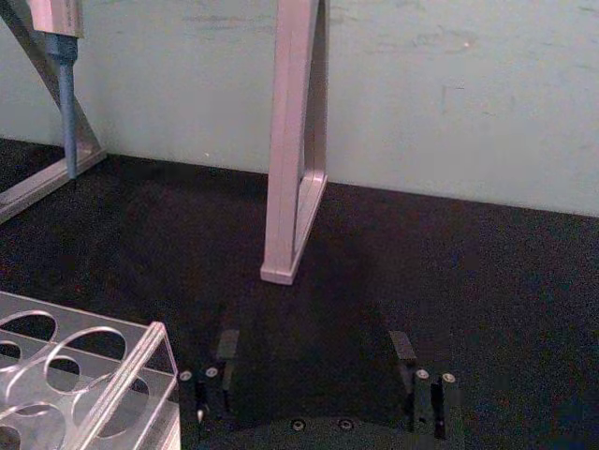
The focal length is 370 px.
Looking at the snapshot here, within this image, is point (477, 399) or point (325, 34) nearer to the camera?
point (477, 399)

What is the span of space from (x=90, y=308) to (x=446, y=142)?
354 mm

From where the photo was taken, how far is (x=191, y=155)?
45.6 centimetres

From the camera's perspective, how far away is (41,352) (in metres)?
0.15

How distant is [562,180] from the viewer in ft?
1.22

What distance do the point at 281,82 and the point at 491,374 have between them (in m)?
0.23

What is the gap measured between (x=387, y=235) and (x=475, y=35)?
19.3cm

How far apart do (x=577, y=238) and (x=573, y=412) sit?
19.8 cm

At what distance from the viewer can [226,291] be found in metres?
0.28

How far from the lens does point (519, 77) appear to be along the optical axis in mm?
332

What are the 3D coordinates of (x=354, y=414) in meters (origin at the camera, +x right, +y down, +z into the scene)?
(0.032, 0.107, 0.208)

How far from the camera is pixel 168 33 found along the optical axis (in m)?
0.38

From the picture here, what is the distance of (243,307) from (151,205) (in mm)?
173

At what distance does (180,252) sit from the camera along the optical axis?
0.32 metres

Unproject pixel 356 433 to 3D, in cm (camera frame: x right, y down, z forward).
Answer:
(1.6, 5.6, 9.9)

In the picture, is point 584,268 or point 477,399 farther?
point 584,268

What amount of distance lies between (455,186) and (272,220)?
232 millimetres

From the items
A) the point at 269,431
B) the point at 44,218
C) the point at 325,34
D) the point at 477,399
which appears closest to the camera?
the point at 269,431

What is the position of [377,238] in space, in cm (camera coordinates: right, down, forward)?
(7.4, 1.2, 33.7)

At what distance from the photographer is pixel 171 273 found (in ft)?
0.97

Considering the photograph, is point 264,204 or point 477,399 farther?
point 264,204

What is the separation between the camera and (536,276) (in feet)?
0.99

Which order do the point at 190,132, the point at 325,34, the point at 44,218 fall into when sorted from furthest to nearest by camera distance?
the point at 190,132 > the point at 44,218 > the point at 325,34
